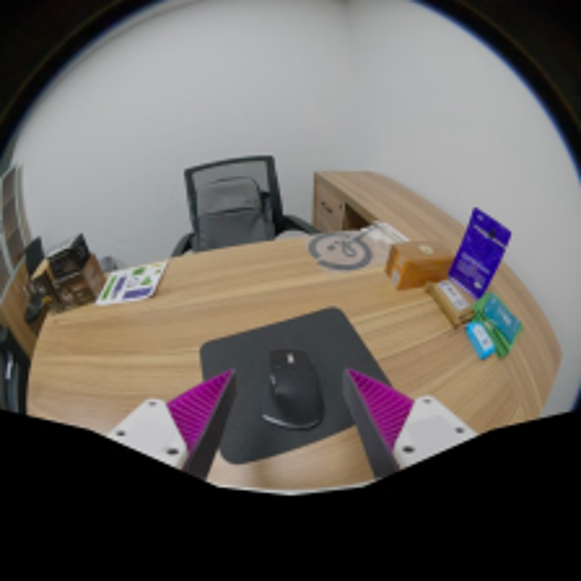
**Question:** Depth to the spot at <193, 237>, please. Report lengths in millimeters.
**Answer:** Around 846 millimeters

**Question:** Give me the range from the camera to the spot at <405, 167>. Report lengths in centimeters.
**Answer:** Around 104.1 centimeters

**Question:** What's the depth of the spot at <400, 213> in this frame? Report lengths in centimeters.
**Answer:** Around 76.2 centimeters

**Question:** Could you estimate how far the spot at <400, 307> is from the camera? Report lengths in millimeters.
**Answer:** Around 410 millimeters

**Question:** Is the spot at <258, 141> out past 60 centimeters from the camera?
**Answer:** Yes

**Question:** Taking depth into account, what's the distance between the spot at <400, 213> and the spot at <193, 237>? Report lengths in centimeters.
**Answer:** Around 82.3 centimeters

